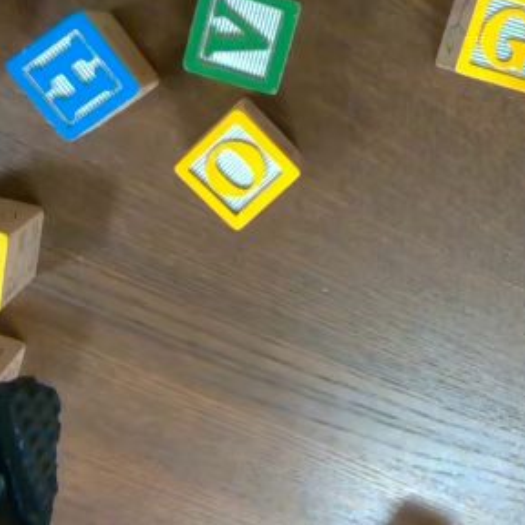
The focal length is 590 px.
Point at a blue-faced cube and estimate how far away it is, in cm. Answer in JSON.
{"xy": [82, 72], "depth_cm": 18.1}
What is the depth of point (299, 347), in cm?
24.9
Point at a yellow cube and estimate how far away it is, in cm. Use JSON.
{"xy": [241, 166], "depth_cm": 19.4}
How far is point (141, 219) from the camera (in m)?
0.228
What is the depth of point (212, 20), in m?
0.180
